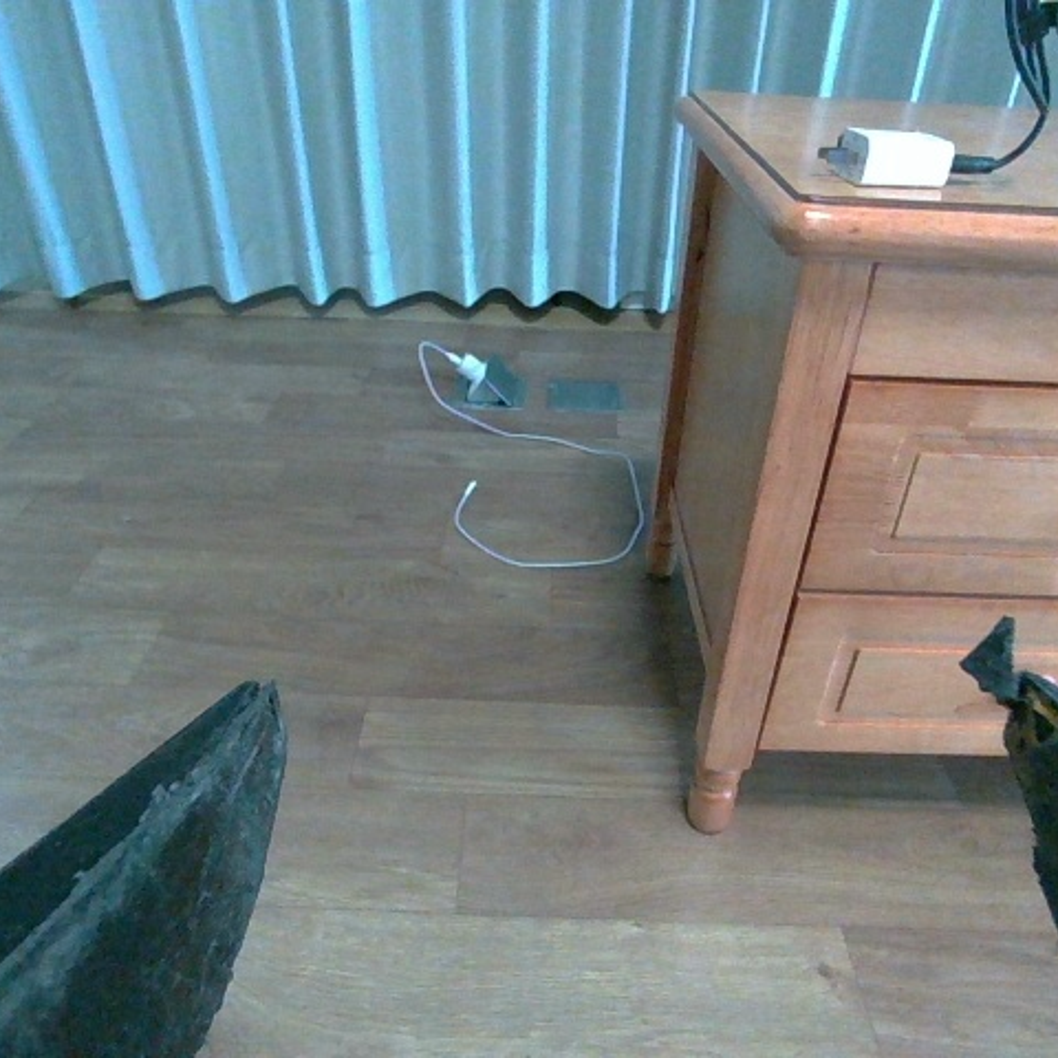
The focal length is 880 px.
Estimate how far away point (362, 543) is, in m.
1.077
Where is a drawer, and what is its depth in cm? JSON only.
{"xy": [966, 490], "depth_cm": 52.6}
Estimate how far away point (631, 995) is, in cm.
61.3
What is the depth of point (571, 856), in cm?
70.7
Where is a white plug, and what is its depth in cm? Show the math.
Position in the image: (867, 155)
Edges: (820, 154), (950, 162)
Size in pixels = sqrt((950 - 820)^2 + (162 - 154)^2) = 130 px
Actual size ≈ 6.7 cm
Depth = focal length * actual size / size in pixels = 880 * 6.7 / 130 = 45.4 cm
